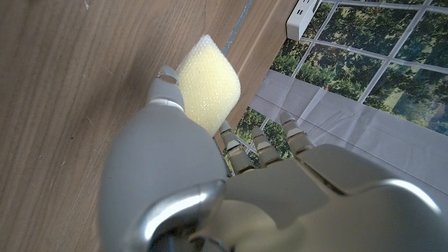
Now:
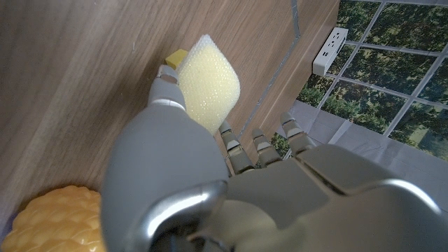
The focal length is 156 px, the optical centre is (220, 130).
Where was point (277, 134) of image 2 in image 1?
[250, 108]
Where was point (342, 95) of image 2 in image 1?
[318, 61]
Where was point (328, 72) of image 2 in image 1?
[304, 36]
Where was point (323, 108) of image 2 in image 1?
[297, 77]
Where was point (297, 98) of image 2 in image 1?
[270, 67]
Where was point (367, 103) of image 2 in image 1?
[343, 67]
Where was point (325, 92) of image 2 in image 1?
[300, 58]
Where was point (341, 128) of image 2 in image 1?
[316, 97]
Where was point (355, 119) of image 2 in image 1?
[330, 86]
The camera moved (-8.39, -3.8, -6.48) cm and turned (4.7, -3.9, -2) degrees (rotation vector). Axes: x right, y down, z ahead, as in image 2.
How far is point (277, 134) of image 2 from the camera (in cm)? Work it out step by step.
Same point in image 1: (250, 108)
Lens distortion: small
With the camera's turn undone = (250, 108) rotated by (-4.7, 3.9, 2) degrees = (261, 122)
Disparity in x = 261 − 277 = -16 px
Pixels from centre = 261 − 220 = 41 px
Depth = (focal length × move right − pixels from centre × move ahead) / disparity = (156 × (-8.39) − 41 × (-6.48)) / (-16) = (-1308.84 − (-265.68)) / (-16) = -1043.16 / (-16) = 65.2 cm
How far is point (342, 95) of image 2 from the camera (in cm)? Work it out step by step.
Same point in image 1: (318, 61)
Lens distortion: small, but non-square pixels can throw off triangulation
Depth by eye ≈ 56.5 cm
